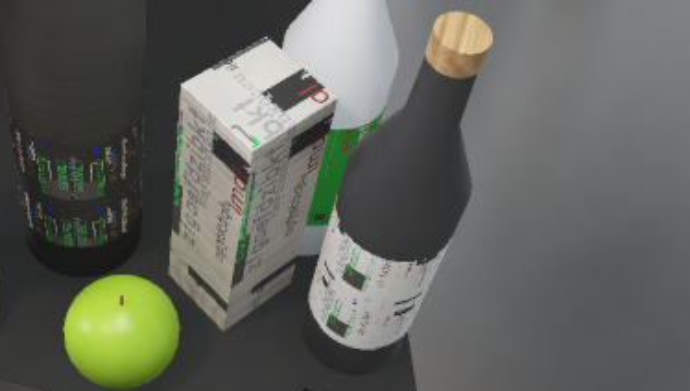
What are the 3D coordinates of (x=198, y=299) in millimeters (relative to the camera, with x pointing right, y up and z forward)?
(-108, -77, 713)

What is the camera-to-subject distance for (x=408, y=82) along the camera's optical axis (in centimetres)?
181.9

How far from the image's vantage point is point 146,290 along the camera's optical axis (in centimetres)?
64.2

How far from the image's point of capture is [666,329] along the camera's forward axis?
158.3cm

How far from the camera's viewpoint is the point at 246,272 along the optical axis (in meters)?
0.66

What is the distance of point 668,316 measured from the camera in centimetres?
159.9

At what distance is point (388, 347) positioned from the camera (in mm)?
686

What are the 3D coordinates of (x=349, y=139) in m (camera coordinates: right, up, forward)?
(0.003, 0.038, 0.659)

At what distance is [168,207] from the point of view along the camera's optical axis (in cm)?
76.9

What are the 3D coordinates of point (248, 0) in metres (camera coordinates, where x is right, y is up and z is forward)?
(-0.092, 0.184, 0.931)

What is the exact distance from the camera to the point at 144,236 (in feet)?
2.45

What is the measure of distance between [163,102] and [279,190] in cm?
26.1

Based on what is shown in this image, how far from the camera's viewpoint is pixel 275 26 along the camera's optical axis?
0.92 meters
